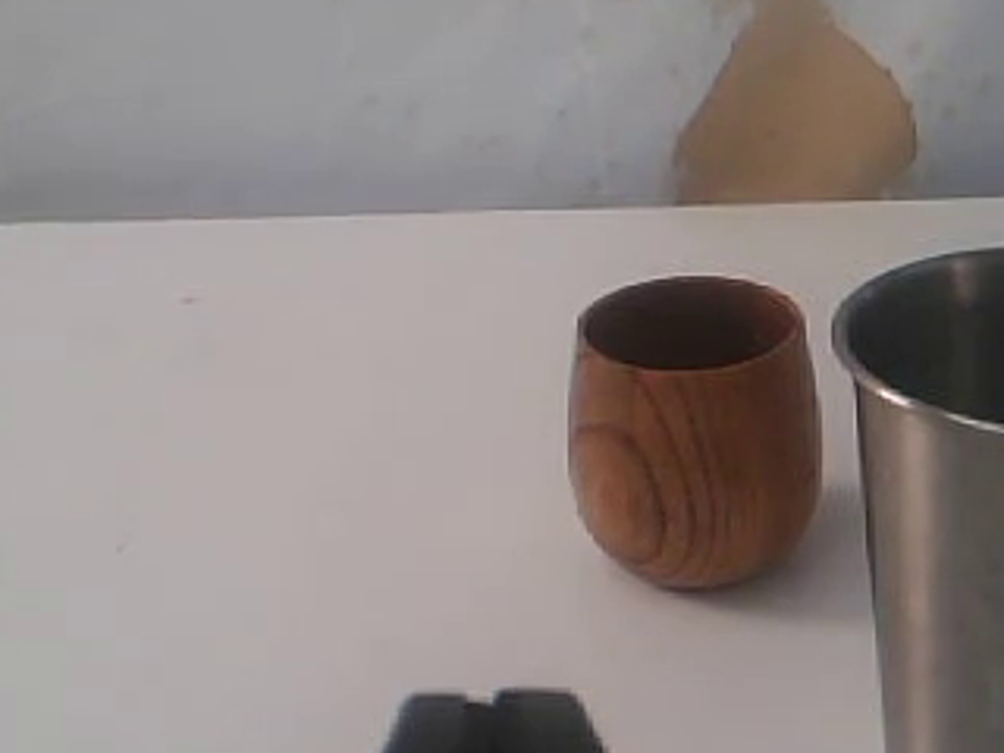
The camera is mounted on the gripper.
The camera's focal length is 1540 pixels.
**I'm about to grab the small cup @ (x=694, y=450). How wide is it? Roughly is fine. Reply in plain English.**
It measures about 7 cm.

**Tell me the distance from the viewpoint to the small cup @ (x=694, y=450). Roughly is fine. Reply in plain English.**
Depth: 40 cm.

